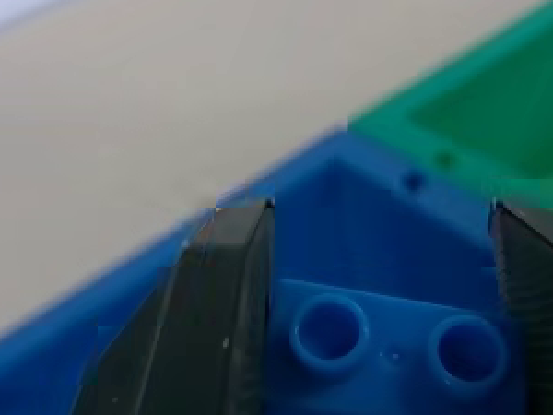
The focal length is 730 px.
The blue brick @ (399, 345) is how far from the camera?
Maybe 0.085 metres.
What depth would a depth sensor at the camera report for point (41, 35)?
Estimated at 0.486 metres.
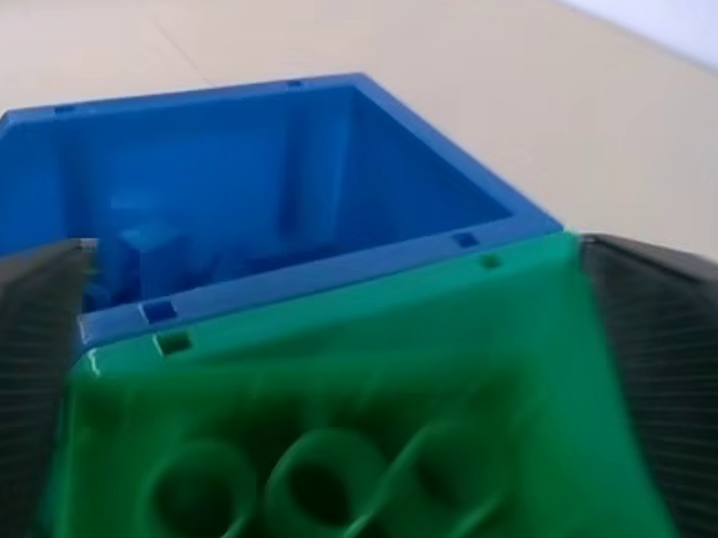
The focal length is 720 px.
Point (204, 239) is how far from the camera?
Maybe 0.281 metres.
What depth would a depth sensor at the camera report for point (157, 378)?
Estimated at 0.150 metres.
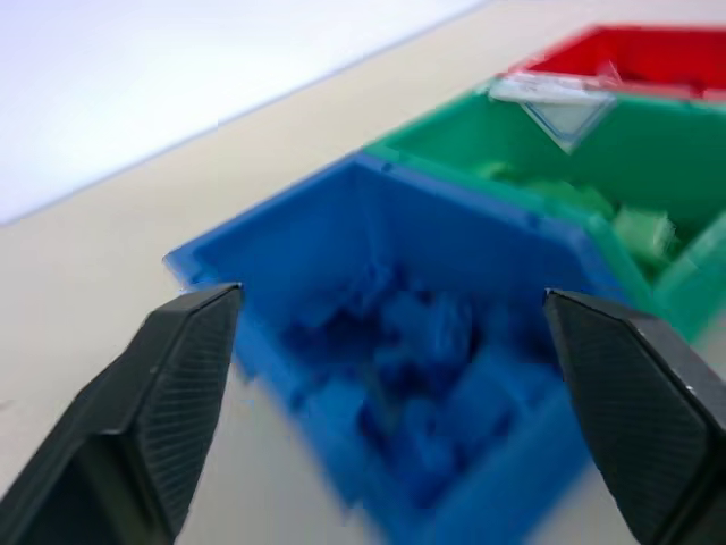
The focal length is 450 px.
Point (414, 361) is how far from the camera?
Maybe 0.210 metres.
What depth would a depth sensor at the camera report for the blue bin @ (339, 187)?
Estimated at 0.237 metres.
